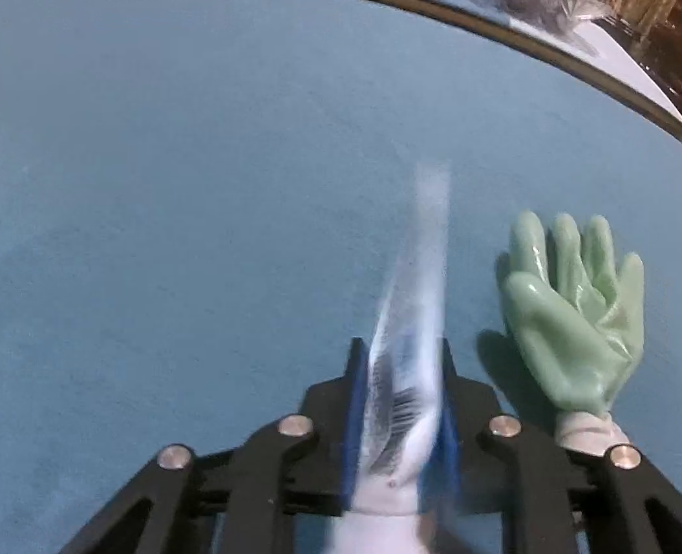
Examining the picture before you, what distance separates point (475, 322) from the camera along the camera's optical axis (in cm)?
15.8

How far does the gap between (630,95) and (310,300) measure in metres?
0.595

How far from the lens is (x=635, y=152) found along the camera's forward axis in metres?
0.293

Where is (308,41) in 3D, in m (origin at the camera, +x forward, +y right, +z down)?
(0.290, -0.033, -0.194)

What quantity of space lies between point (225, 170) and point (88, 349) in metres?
0.107

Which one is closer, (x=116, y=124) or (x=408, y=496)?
(x=408, y=496)

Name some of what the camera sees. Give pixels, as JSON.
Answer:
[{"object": "toothpaste tube", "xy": [405, 350]}]

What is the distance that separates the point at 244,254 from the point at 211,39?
22.8 centimetres

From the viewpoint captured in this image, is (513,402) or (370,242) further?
(370,242)

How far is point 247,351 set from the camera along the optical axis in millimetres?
137

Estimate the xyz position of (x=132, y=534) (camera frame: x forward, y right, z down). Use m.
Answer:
(0.054, -0.040, 0.047)

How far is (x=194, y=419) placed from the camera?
120 millimetres

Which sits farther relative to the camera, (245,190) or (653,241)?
(653,241)

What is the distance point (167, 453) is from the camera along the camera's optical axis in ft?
0.232

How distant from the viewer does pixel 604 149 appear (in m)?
0.277

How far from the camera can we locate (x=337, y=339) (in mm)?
146

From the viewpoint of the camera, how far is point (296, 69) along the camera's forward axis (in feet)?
0.847

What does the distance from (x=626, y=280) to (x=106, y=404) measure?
222 millimetres
